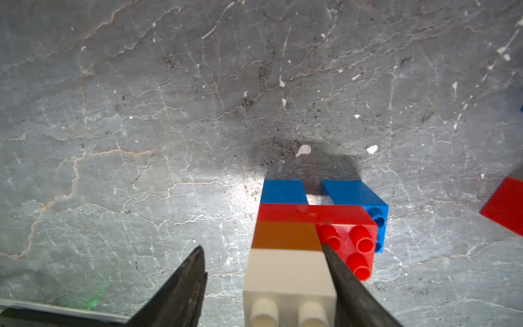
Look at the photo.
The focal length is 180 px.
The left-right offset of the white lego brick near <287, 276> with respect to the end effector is 9 mm right.
